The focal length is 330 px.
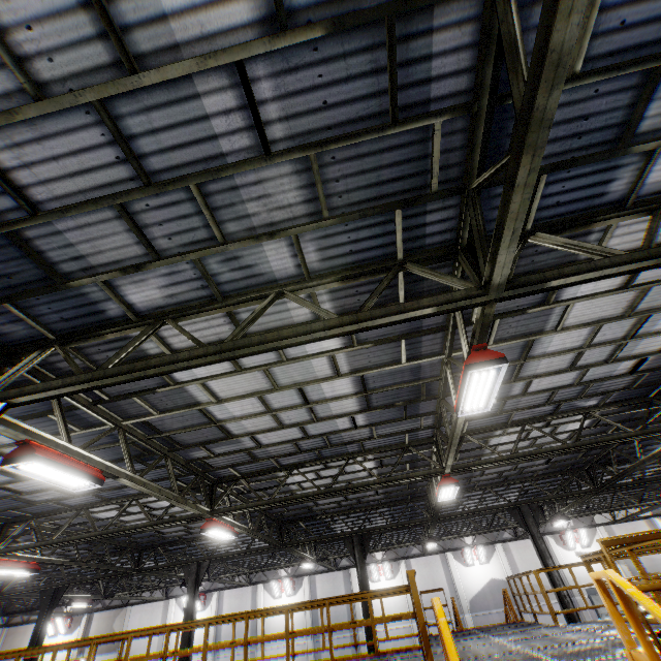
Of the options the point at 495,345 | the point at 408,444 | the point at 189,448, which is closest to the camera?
the point at 495,345

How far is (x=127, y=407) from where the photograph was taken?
24.0 feet

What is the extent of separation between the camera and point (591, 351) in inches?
311

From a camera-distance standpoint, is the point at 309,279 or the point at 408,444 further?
the point at 408,444

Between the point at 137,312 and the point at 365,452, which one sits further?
the point at 365,452

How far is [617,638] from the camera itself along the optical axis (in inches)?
249

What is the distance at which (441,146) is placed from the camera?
3.90 meters

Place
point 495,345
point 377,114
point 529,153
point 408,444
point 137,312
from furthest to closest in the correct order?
point 408,444 > point 495,345 > point 137,312 > point 377,114 > point 529,153

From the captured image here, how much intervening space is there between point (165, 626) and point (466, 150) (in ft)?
38.7

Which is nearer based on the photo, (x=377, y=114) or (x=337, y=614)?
(x=377, y=114)

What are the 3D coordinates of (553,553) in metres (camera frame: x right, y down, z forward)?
(17.32, 17.32, 25.72)

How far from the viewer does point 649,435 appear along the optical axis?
9.59m

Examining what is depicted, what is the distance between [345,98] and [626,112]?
3337 mm

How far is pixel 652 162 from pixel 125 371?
7.60m

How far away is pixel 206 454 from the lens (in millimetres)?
9703

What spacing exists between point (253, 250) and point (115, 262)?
6.21ft

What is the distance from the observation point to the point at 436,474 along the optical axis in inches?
393

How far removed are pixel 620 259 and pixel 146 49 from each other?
18.8 feet

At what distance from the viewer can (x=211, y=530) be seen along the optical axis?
10.4 meters

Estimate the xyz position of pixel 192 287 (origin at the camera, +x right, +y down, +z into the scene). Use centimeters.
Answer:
(-210, -65, 503)

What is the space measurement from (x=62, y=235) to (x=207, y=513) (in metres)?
9.29

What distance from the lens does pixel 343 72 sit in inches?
128

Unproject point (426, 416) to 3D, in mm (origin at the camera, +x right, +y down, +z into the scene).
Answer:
(2760, 2491, 9547)
